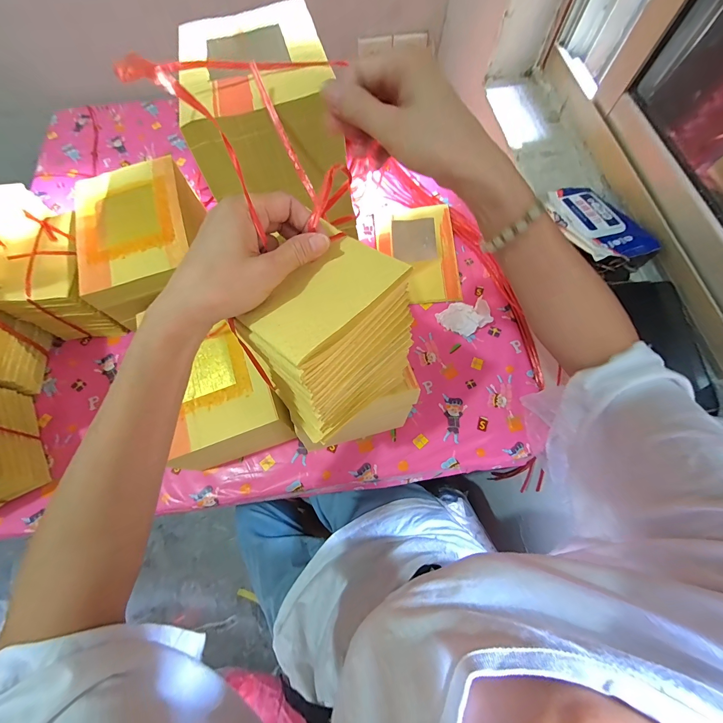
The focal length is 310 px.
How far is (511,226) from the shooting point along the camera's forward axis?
0.242 metres

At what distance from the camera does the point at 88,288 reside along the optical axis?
1.430 feet

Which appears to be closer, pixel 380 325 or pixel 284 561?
pixel 380 325

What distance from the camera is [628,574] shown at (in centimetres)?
21.3

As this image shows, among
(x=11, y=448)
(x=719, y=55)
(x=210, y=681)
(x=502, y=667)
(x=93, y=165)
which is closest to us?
(x=502, y=667)

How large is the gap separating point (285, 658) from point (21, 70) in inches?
59.45

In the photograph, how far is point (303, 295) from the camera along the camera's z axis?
24.1 cm

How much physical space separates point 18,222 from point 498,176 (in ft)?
2.316

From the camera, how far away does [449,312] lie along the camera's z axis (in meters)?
0.570

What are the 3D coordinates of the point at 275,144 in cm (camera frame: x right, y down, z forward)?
(-9.3, -23.3, 33.5)

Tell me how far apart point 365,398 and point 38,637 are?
0.264m

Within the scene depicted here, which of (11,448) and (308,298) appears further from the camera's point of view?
(11,448)

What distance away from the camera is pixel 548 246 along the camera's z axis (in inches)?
9.74

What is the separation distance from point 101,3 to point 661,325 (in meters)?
1.529

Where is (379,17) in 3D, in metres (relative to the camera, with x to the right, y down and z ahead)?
(0.045, -0.860, 0.782)

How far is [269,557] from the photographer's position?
24.54 inches

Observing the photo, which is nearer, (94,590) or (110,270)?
(94,590)

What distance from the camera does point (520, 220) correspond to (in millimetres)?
237

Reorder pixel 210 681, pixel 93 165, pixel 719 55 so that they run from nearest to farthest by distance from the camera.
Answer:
pixel 210 681
pixel 719 55
pixel 93 165

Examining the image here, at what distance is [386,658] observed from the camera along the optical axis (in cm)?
21.8

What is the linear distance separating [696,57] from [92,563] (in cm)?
81.5

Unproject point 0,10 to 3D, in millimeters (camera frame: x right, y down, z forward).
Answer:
(-879, -854, 761)
